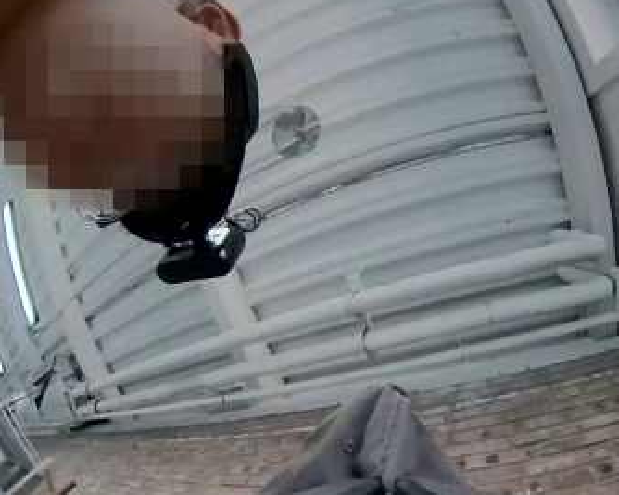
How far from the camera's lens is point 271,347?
1.631 metres

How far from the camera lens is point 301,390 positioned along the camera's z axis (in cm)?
118.5

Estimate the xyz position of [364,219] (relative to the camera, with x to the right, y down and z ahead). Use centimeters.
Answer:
(26.9, -14.6, 143.8)

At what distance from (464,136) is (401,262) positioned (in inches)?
27.36

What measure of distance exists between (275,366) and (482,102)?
1583mm

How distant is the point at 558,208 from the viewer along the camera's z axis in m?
1.074

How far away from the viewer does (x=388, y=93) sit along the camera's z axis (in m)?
1.371

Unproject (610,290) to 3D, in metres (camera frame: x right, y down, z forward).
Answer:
(1.080, 0.064, 0.655)

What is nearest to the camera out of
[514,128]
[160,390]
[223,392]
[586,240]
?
[586,240]

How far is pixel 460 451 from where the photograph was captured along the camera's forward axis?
1.845ft

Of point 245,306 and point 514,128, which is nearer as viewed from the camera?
point 514,128

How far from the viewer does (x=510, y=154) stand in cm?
116.6

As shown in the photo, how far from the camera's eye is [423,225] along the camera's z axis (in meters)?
1.327

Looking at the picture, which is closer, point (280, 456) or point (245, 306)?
point (280, 456)

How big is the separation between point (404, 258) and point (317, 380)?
73.7 centimetres

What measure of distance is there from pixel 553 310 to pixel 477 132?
912 mm

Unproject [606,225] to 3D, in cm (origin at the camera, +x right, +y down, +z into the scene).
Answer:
(124.7, -21.4, 82.7)

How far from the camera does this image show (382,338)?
996 millimetres

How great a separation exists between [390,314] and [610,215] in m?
1.161

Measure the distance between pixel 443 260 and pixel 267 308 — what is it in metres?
1.035

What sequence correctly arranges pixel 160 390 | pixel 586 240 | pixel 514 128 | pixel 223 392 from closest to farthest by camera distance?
pixel 586 240, pixel 514 128, pixel 223 392, pixel 160 390

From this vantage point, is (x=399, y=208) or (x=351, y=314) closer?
(x=351, y=314)

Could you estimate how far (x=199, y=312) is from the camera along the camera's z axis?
6.131 ft
